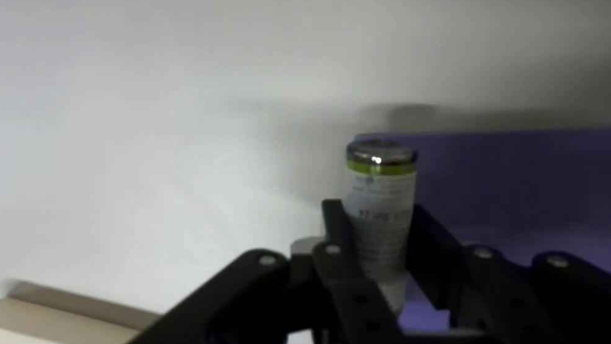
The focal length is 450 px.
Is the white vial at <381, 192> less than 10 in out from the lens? Yes.
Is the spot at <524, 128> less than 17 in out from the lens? Yes.
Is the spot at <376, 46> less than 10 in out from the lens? Yes.
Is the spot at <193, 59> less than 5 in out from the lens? No.
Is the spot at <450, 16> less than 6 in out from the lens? No.
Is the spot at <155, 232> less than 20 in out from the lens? Yes.
